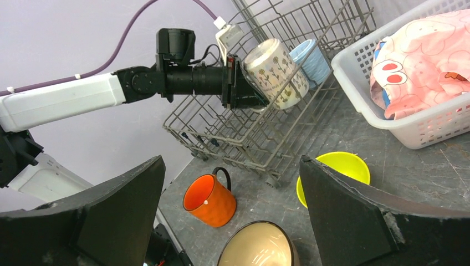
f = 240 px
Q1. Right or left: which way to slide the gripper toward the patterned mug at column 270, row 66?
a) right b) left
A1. a) right

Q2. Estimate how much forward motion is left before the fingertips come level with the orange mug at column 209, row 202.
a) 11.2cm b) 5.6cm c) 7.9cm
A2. a) 11.2cm

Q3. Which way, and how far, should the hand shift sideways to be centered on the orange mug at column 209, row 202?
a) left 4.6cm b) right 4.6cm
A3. a) left 4.6cm

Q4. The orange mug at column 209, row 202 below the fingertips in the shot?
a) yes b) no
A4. a) yes

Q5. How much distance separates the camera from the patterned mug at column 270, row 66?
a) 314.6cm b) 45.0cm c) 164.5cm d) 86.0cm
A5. b) 45.0cm

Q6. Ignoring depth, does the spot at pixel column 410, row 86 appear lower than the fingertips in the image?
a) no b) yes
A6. a) no

